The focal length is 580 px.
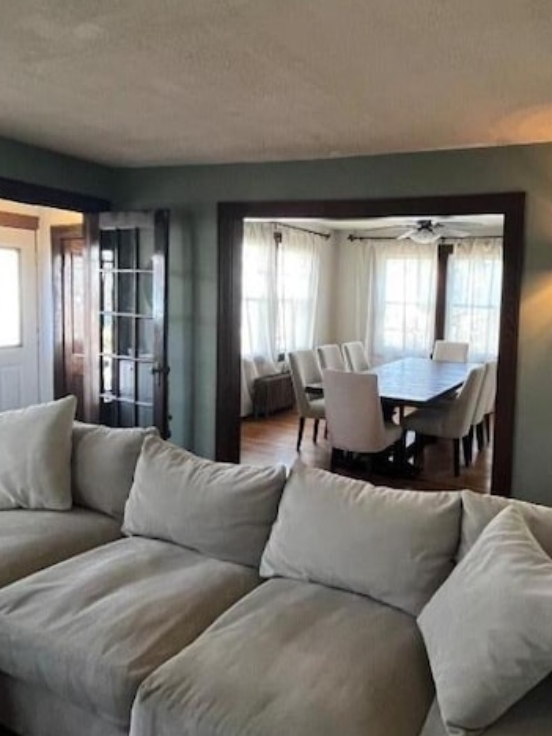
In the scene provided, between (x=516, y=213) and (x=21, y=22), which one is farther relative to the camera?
(x=516, y=213)

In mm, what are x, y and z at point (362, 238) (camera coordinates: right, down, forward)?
(1316, -1926, 8314)

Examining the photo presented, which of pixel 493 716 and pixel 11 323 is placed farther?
pixel 11 323

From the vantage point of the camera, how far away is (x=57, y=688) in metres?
1.85

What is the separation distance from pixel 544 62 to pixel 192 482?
220 centimetres

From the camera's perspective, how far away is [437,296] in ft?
25.6

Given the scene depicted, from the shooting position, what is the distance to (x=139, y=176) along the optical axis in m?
4.94

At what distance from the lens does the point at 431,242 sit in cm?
754

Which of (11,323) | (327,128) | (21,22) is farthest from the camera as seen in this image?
(11,323)

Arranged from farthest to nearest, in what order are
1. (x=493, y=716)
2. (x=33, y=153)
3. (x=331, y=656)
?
(x=33, y=153) → (x=331, y=656) → (x=493, y=716)

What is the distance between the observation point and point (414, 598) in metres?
1.84

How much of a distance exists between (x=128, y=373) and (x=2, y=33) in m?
2.96

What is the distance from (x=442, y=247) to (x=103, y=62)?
6027 mm

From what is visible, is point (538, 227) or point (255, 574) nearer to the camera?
point (255, 574)

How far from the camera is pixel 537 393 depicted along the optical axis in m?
3.47

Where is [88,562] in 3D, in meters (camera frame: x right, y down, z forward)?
(-0.67, 0.71, 2.31)

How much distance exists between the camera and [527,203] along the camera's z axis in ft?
11.1

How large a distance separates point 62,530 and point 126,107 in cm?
215

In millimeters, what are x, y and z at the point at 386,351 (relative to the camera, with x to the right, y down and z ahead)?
(1672, -257, 8371)

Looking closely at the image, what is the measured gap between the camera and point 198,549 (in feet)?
7.74

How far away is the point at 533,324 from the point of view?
345 cm

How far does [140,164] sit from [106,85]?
202cm

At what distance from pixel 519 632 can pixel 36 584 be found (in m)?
1.61
